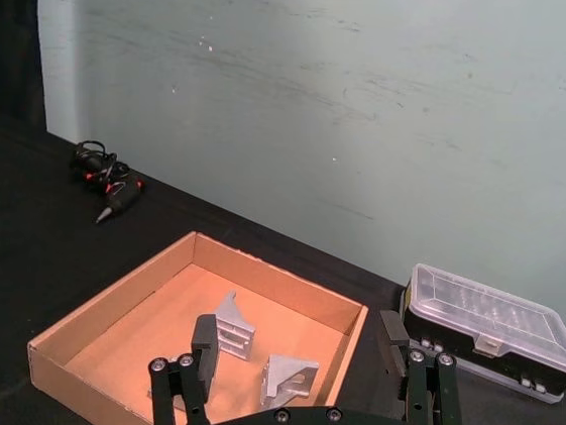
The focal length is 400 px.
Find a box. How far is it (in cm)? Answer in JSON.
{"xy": [90, 360], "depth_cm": 31.1}
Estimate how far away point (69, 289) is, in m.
0.378
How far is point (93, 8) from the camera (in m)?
0.946
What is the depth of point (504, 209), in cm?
66.4
